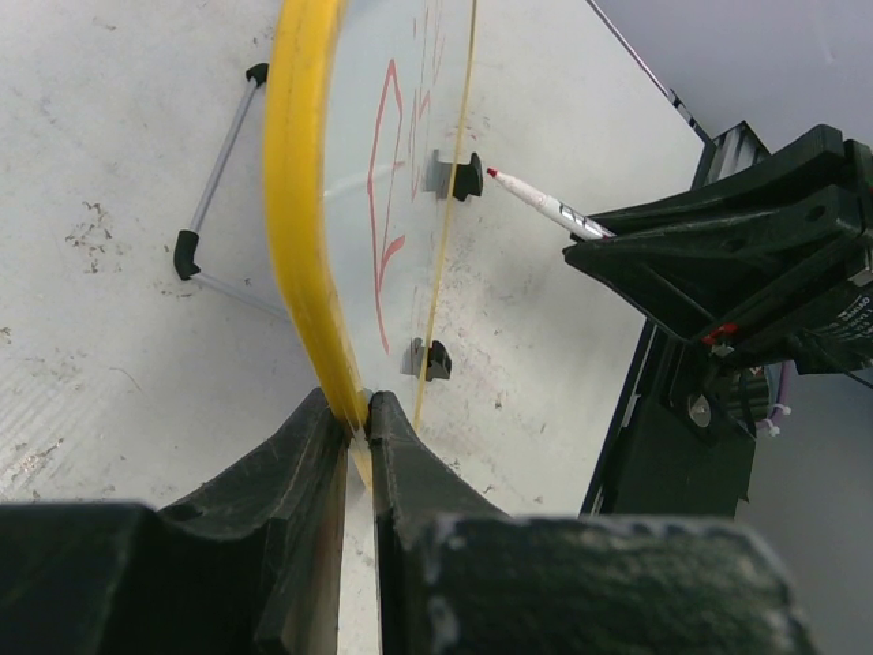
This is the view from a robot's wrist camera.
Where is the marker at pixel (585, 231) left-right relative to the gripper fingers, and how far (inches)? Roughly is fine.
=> 4 in to the right
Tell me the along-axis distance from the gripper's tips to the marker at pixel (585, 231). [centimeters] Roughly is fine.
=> 16 cm
